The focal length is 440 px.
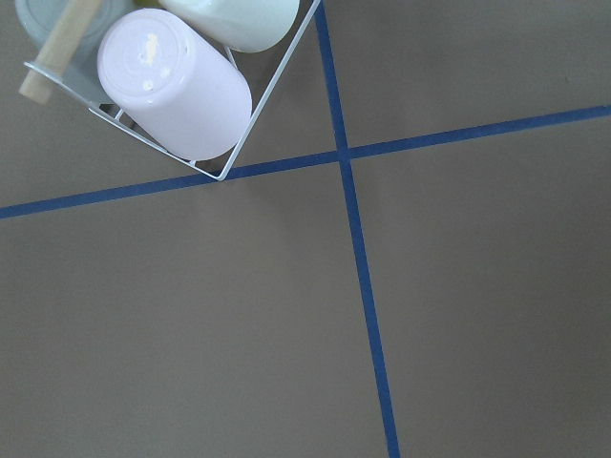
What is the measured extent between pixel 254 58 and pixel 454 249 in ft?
0.809

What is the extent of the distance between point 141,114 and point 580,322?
38.7 centimetres

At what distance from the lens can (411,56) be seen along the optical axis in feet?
1.297

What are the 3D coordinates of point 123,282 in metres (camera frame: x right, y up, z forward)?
(-0.164, -0.046, 0.399)

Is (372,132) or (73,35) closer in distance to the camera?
(73,35)

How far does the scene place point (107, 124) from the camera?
1.321 ft

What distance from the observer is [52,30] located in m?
0.242

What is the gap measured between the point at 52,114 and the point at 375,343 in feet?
1.177

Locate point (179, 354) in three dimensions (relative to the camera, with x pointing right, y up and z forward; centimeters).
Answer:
(-11.3, -11.0, 39.6)

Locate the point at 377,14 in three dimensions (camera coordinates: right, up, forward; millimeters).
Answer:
(64, 194, 397)

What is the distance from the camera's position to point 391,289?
39.2 cm

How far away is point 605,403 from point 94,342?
0.454 m

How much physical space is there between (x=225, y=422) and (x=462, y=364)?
0.215m

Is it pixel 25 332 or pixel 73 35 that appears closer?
pixel 73 35

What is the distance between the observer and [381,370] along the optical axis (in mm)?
391

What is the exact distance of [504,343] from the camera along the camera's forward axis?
388 mm

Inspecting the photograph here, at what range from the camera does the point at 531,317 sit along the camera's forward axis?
0.388 metres

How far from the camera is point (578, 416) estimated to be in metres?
0.385

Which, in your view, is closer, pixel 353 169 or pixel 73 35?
pixel 73 35

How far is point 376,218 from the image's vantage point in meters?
0.394

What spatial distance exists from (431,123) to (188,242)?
24.1 cm
